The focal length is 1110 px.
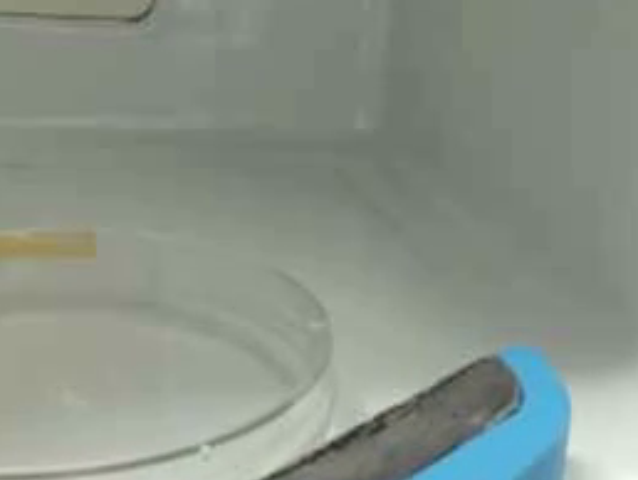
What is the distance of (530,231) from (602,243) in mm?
37

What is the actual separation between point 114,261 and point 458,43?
14.2 cm

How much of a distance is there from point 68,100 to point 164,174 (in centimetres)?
5.4

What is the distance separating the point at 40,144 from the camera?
14.47 inches

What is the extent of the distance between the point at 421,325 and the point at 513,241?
0.200ft

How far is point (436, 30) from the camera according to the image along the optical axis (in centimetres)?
35.0

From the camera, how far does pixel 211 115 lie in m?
0.387

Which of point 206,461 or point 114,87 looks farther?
point 114,87

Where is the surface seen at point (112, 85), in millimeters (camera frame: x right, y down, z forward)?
(-69, -52, 379)

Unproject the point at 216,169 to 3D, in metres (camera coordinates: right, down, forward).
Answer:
(-0.033, -0.022, 0.357)

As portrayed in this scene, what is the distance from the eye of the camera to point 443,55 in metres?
0.345

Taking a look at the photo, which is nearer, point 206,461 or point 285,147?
point 206,461

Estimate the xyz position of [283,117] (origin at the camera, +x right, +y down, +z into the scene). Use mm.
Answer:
(-12, -43, 391)

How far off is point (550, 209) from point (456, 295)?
3.6 cm

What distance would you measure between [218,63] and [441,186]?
0.299 ft

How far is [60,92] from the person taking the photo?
1.239 ft

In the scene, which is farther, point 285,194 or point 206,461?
point 285,194

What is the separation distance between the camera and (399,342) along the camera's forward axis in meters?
0.242

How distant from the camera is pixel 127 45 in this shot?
37.5 centimetres

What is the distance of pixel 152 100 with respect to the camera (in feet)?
1.256

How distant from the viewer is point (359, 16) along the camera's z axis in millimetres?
383
